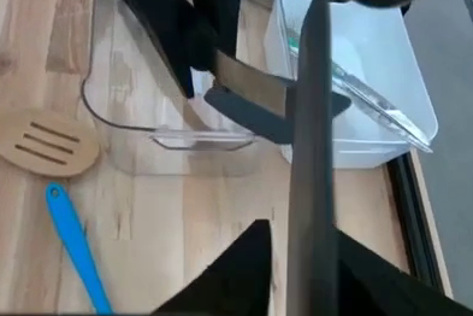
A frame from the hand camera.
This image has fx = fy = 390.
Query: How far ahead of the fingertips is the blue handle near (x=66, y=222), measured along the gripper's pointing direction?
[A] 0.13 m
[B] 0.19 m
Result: B
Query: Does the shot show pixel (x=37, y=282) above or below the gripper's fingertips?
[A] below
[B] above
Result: A
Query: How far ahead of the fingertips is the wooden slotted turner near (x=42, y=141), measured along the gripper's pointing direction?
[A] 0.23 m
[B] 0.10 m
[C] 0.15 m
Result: A
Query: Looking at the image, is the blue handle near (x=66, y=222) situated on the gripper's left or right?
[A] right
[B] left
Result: B
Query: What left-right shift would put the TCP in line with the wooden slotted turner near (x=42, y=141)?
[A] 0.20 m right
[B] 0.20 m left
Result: B
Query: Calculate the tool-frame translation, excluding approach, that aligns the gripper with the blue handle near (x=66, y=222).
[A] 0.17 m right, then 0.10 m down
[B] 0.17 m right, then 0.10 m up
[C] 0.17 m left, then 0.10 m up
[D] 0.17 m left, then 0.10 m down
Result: D
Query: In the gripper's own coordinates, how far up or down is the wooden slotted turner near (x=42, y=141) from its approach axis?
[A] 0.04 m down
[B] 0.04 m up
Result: A
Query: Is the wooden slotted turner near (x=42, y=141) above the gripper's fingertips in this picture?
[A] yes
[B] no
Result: A
